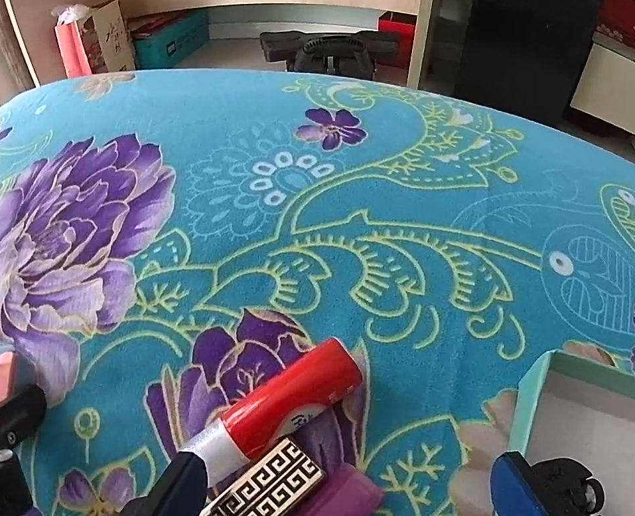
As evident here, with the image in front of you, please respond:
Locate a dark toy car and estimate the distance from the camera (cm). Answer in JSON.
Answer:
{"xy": [570, 483], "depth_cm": 10.0}

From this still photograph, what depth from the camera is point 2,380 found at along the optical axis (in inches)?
5.24

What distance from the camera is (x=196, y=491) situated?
9.2 centimetres

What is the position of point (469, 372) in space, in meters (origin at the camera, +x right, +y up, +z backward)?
(0.063, -0.046, -0.155)

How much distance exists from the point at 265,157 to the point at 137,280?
0.102m

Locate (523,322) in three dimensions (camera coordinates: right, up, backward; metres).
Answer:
(0.095, -0.026, -0.169)

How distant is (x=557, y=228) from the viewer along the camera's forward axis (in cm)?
20.1

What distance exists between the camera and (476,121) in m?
0.259

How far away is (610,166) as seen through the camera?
0.795 feet

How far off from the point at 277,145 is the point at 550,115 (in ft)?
3.552

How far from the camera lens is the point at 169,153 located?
0.251 metres

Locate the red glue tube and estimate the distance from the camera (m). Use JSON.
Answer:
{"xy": [292, 403], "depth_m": 0.130}

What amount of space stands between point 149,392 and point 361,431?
0.090 metres

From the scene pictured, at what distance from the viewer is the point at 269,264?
19.1 centimetres

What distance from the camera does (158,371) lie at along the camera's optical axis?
0.159 m

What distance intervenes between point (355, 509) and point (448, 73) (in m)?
1.383

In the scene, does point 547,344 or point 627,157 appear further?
point 627,157

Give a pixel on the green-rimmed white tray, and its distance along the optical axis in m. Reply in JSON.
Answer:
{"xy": [527, 416], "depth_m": 0.113}

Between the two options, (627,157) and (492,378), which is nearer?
(492,378)

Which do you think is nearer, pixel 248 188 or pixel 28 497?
pixel 28 497
